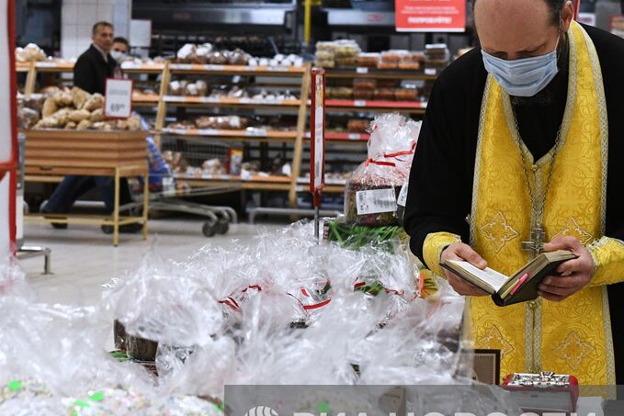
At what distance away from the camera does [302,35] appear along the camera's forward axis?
15726mm

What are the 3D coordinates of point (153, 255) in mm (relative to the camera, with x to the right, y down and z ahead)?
(-310, 94, 2474)

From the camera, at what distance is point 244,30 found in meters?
16.1

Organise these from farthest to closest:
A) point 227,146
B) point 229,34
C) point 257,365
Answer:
point 229,34 → point 227,146 → point 257,365

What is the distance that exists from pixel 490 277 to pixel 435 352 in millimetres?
500

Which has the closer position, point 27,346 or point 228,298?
point 27,346

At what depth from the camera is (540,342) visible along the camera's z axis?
105 inches

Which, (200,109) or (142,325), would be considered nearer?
(142,325)

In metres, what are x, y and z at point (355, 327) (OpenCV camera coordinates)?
(0.06, 0.17, 1.82)

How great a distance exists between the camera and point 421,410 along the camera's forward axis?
1.66 metres

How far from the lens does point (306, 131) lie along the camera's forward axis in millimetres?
12718

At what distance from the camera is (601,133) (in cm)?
257

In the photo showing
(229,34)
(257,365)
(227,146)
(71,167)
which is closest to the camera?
(257,365)

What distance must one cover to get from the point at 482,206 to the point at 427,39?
12.1 metres

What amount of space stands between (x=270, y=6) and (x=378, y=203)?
12.3 m

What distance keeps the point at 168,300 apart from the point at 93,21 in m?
14.2

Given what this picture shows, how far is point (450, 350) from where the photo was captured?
1905mm

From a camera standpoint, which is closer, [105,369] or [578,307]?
[105,369]

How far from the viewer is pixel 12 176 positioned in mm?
1805

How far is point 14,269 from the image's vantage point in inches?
95.0

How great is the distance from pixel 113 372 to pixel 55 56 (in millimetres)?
13781

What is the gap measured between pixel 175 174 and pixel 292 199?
3.94 feet

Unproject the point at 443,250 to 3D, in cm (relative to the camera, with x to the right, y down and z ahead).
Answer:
(25, 8, 250)
